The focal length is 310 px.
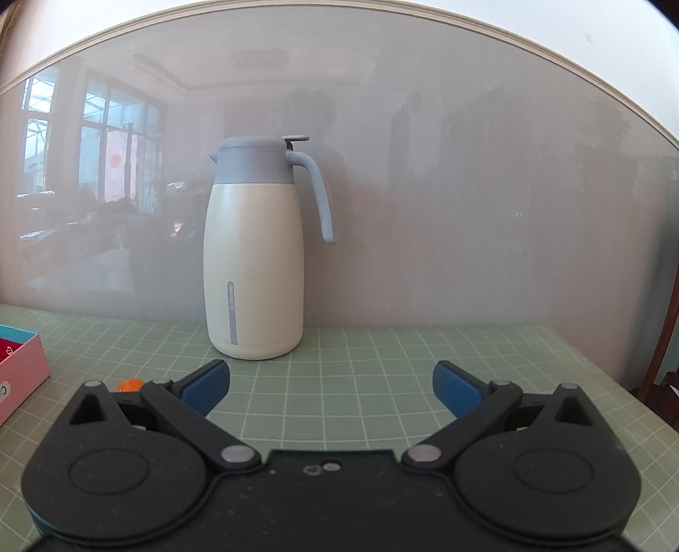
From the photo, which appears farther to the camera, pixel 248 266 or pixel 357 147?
pixel 357 147

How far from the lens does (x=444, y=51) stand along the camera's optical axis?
386 mm

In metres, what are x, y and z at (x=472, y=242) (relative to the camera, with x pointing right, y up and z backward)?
(0.231, 0.076, -0.480)

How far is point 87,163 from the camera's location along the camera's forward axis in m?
0.41

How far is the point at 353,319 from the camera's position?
50.5 cm

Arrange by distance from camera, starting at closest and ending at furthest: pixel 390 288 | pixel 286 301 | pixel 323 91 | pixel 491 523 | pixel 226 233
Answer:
pixel 491 523 → pixel 226 233 → pixel 286 301 → pixel 323 91 → pixel 390 288

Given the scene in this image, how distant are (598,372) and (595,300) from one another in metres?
0.28

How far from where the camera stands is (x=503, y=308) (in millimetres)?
514

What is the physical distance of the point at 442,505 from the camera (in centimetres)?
4.2

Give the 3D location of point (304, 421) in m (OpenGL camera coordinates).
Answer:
(-0.027, -0.125, -0.281)

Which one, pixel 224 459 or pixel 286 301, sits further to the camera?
pixel 286 301

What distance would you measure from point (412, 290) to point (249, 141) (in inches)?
13.03

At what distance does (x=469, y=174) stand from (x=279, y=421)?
445mm

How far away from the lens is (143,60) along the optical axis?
36.3 centimetres

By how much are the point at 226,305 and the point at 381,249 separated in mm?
246

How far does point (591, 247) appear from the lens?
1.616 ft

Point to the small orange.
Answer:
(129, 385)

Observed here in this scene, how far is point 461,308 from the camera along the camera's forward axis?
511 mm
